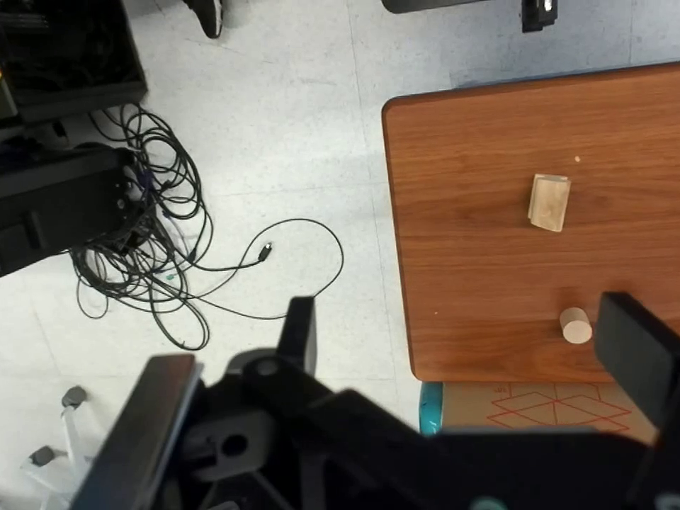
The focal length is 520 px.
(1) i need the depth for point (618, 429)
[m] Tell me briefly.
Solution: Roughly 0.6 m from the viewpoint.
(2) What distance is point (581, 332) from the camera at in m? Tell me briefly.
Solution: 0.5 m.
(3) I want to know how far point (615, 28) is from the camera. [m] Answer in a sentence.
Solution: It's 1.1 m away.
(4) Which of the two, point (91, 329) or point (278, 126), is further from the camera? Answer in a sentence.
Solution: Point (91, 329) is the farther one.
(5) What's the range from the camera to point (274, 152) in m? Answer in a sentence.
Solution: The depth is 1.4 m.
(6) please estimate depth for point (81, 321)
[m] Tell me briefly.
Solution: Close to 1.8 m.
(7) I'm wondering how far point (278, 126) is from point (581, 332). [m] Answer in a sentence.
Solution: I get 1.1 m.
